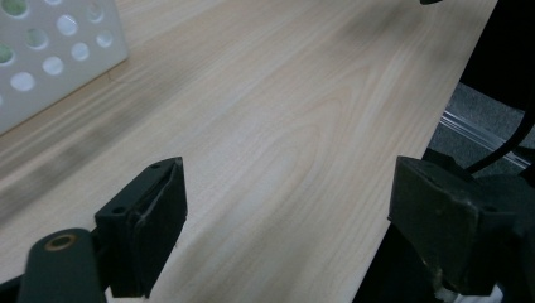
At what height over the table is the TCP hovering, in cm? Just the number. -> 3.0
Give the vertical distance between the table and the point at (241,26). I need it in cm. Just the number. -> 0.0
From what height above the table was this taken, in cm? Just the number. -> 12.7
